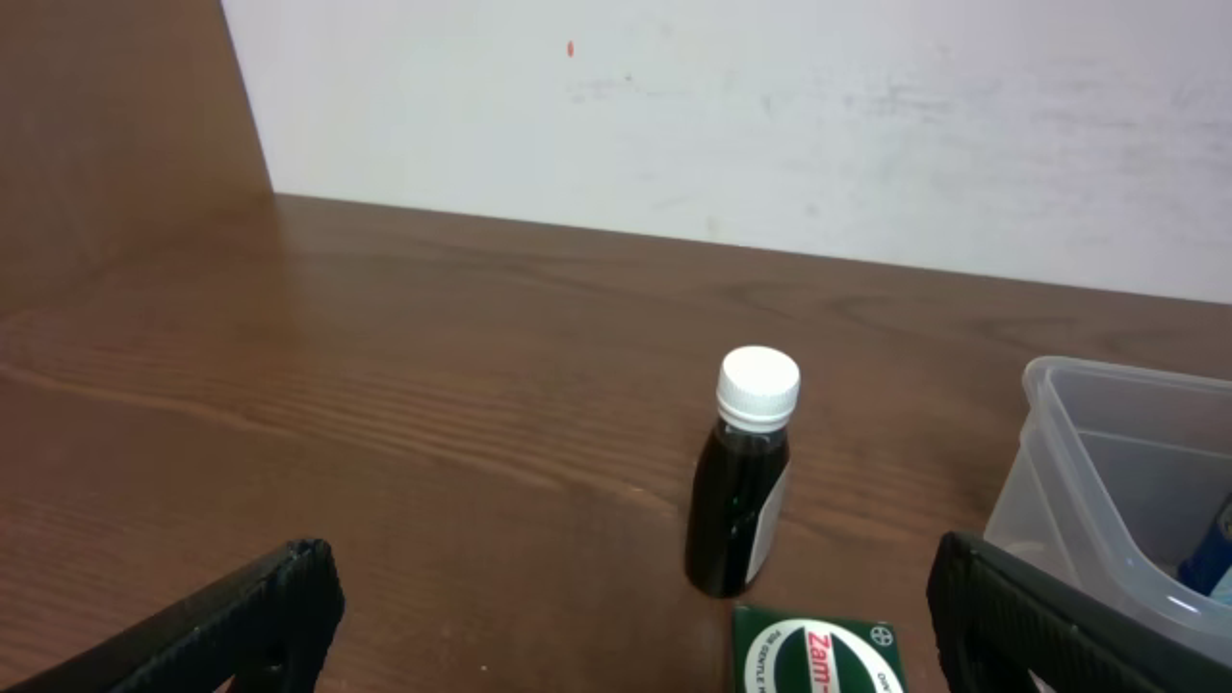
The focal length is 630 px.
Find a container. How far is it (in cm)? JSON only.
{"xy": [1071, 516], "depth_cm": 21.0}
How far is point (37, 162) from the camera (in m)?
0.486
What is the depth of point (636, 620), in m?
0.269
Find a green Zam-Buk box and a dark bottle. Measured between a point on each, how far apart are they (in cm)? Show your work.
Green Zam-Buk box: at (797, 655), depth ≈ 22.7 cm
Dark bottle: at (742, 464), depth ≈ 24.3 cm
Difference in the image plane ≈ 6.9 cm
Depth difference = 24.3 - 22.7 = 1.6 cm
Total distance = √(difference in the image plane² + depth difference²) = √(6.9² + 1.6²) = 7.1 cm
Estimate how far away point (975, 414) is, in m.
0.397
